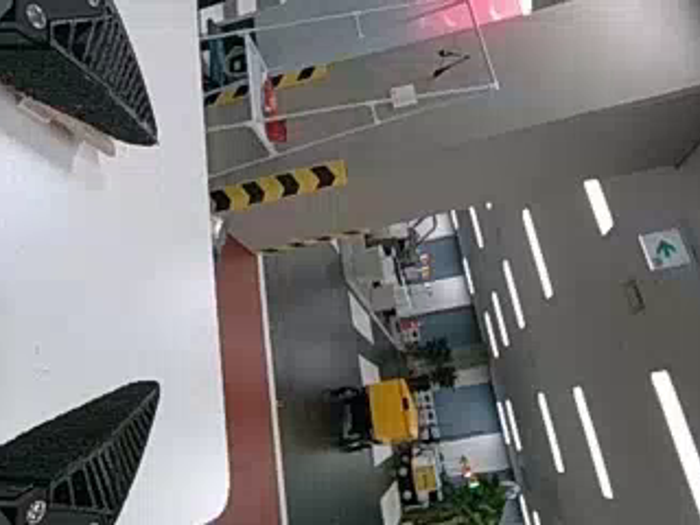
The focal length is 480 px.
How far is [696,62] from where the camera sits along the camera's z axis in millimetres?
2169

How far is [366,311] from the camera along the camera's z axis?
8.388m

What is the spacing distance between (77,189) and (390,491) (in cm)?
738.3

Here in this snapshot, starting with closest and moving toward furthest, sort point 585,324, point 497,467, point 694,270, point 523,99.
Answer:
point 523,99
point 694,270
point 585,324
point 497,467

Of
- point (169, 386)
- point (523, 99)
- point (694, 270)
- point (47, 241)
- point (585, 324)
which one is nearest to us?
point (47, 241)

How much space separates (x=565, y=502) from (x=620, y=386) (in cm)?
435.3

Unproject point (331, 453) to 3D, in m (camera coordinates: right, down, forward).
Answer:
(-0.168, 1.711, 4.243)

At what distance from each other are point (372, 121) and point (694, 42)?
1537mm

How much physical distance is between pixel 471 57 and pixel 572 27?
51.3 centimetres

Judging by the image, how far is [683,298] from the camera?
3081 millimetres

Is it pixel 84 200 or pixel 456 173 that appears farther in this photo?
pixel 456 173

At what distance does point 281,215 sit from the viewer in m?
2.751

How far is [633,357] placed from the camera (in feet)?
13.345

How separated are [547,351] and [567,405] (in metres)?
0.826

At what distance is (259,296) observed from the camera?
3.239 m

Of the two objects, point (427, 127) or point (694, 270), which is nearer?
point (427, 127)

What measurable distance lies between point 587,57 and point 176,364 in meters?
2.513

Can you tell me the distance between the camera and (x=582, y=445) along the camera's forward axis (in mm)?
6116

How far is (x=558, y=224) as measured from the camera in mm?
5353

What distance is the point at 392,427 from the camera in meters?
4.562

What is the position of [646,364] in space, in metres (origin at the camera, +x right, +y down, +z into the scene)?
(2.396, 0.822, 3.833)

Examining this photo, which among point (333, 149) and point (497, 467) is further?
point (497, 467)

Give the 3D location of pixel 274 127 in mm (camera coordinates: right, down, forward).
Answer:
(-370, -659, 2314)
